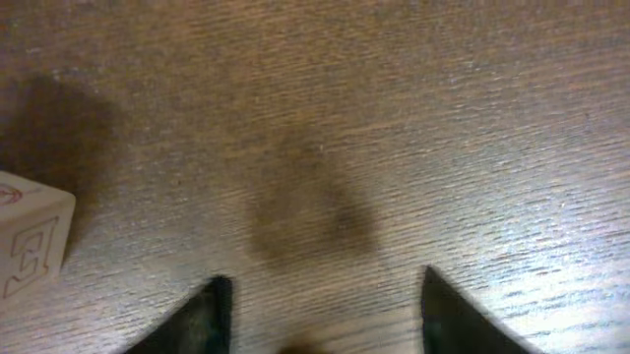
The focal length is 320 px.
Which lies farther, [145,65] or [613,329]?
[613,329]

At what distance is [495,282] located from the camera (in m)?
0.116

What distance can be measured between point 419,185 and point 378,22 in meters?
0.054

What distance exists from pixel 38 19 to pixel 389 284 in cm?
14.1

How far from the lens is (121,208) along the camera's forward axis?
0.107 metres

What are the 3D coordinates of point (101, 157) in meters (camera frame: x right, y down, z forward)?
(-0.070, -0.006, 0.103)

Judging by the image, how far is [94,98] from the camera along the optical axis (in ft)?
0.329

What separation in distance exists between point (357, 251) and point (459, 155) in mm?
47

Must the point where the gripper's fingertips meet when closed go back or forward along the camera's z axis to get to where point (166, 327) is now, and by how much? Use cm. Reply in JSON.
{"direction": "back", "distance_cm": 3.2}

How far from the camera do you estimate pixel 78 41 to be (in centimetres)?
9.7

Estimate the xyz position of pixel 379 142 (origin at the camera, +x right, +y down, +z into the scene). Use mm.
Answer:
(21, -12, 106)

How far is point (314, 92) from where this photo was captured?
102mm

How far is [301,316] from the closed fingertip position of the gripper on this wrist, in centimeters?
2.7

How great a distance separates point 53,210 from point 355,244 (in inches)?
3.74

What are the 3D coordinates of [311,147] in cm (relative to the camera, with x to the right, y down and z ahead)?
(-0.1, -1.0, 10.5)

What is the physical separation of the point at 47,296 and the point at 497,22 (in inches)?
6.98

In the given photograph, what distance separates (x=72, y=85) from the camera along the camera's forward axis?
99 mm

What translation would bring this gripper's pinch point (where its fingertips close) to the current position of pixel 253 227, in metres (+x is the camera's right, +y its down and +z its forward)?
(-0.020, -0.017, 0.014)

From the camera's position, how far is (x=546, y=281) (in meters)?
0.116

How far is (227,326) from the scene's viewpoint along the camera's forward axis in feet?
0.286

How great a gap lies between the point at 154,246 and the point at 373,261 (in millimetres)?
76

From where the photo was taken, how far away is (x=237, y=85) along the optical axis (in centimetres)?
10.1

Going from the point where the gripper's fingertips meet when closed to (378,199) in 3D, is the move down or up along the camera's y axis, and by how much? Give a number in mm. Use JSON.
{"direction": "up", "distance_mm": 26}
